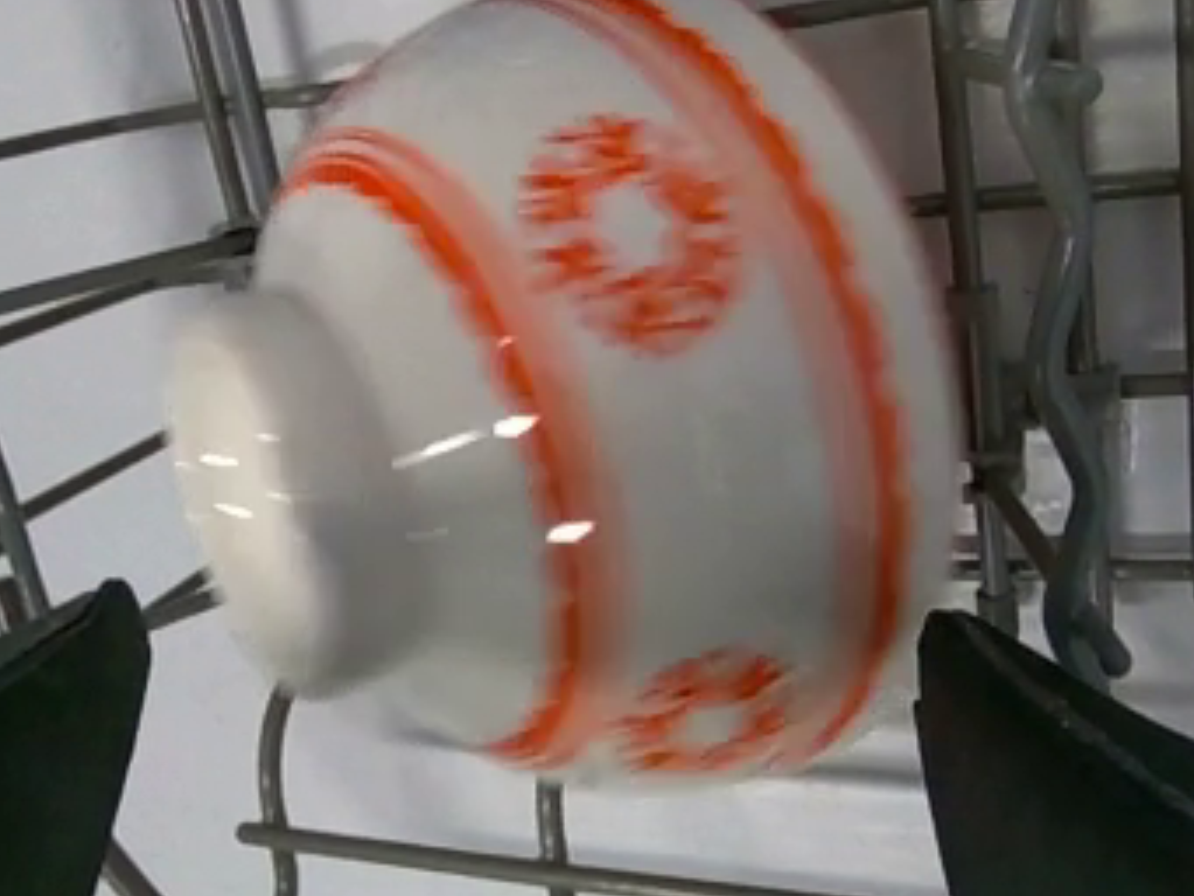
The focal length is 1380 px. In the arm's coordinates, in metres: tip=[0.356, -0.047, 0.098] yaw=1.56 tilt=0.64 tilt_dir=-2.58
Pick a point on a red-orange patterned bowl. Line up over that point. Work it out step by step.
Red-orange patterned bowl: at (589, 376)
Spot straight below the gripper: (528, 633)
Gap right in the image ≈ 0.007 m
Gap up in the image ≈ 0.030 m
Image right, in the arm's axes = (cos(yaw), sin(yaw)) = (cos(1.56), sin(1.56)) = (0.011, 1.000)
Image up, in the arm's axes = (-sin(yaw), cos(yaw)) = (-1.000, 0.011)
Move = gap right × image right + gap up × image up = 0.007 × (0.011, 1.000) + 0.030 × (-1.000, 0.011) = (-0.030, 0.007) m
Goal = tip + move = (0.356, -0.047) + (-0.030, 0.007) = (0.326, -0.040) m
Length of the move = √((-0.030)² + 0.007²) = 0.031 m
Lined up before moving (within 0.02 m)? 0.031 ≥ 0.02, so no
